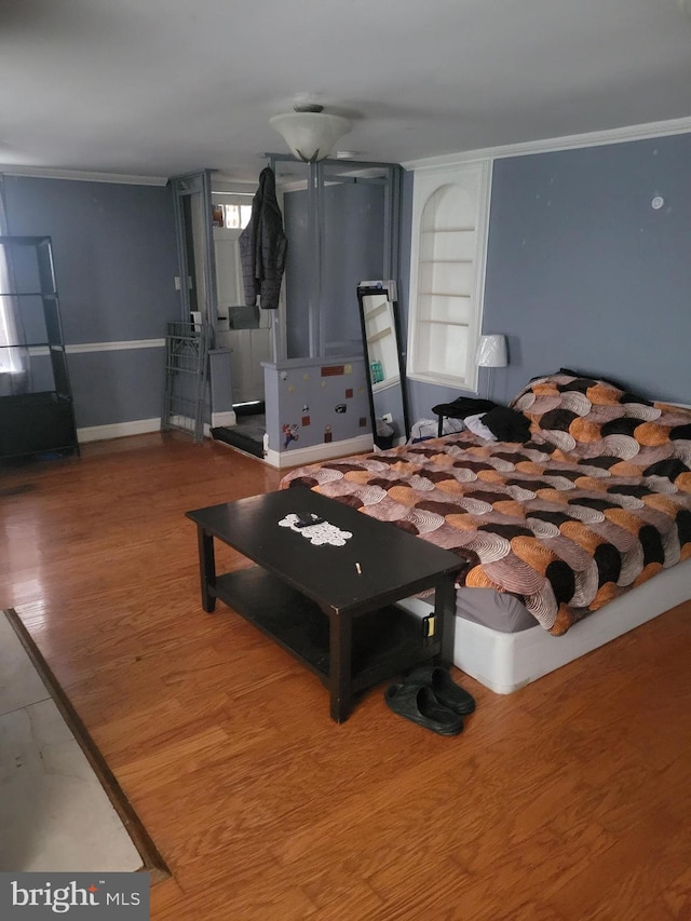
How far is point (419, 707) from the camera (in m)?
2.252
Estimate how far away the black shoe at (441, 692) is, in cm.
233.2
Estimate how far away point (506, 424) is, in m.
3.896
